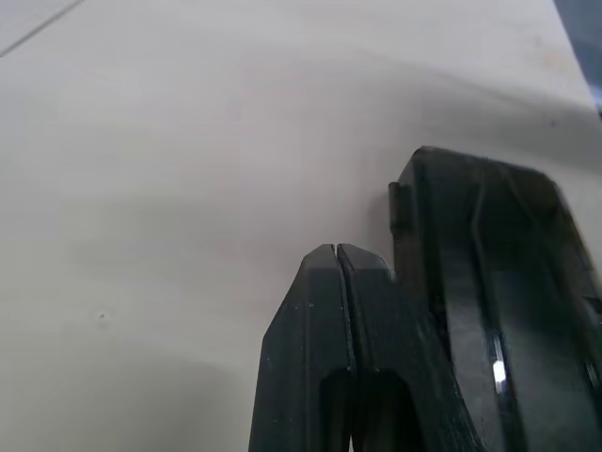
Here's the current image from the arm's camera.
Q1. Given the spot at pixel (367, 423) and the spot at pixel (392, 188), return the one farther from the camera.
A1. the spot at pixel (392, 188)

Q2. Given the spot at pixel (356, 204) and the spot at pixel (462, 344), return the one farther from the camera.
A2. the spot at pixel (356, 204)

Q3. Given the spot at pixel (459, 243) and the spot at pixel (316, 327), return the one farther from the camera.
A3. the spot at pixel (459, 243)

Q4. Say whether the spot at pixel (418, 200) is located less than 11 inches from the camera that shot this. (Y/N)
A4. Y

